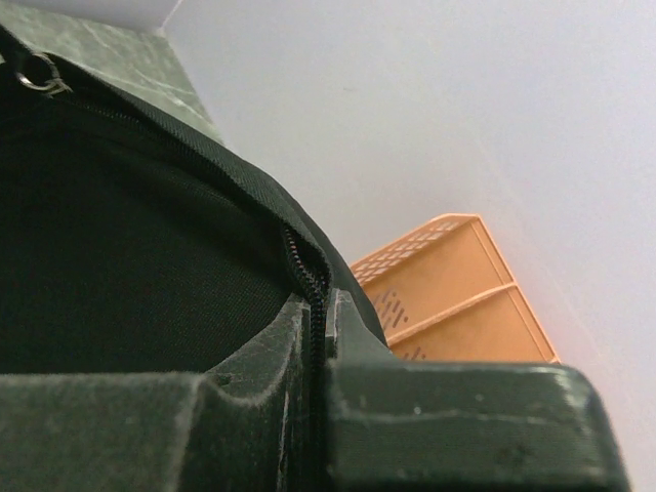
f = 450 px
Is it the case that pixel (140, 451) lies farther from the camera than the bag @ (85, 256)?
No.
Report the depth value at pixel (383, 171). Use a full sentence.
In camera coordinates, pixel (383, 171) has a depth of 55.2 cm.
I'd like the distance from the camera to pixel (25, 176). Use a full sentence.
In camera coordinates, pixel (25, 176) has a depth of 20.7 cm.
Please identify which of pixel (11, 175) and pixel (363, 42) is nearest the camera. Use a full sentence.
Of pixel (11, 175) and pixel (363, 42), the one in front from the camera's view is pixel (11, 175).
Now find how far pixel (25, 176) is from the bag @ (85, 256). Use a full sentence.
The vector from the bag @ (85, 256) to pixel (25, 176) has a length of 4.4 cm.
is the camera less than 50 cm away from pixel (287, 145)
No.
